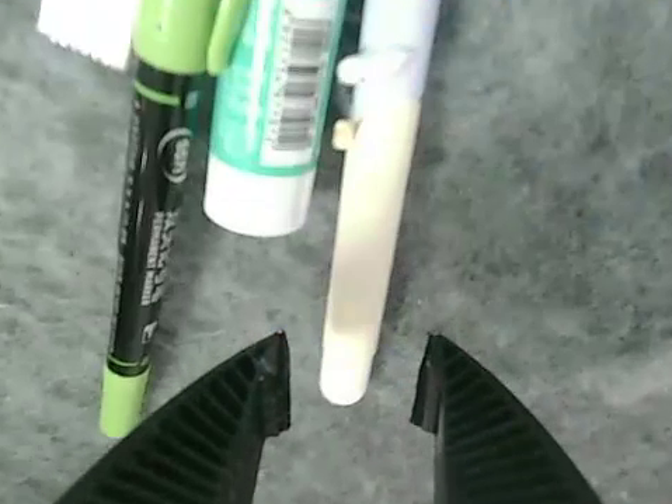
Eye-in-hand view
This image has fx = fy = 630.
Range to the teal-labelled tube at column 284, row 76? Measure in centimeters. About 9.9 centimeters.
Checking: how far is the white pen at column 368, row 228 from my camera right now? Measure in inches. The depth is 4.6 inches.
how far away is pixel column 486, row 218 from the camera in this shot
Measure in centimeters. Pixel column 486, row 218 sits about 12.7 centimeters away.
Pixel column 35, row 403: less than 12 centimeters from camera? nope
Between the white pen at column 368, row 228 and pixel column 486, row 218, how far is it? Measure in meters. Estimated: 0.026 meters.
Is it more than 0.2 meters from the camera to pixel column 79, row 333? nope
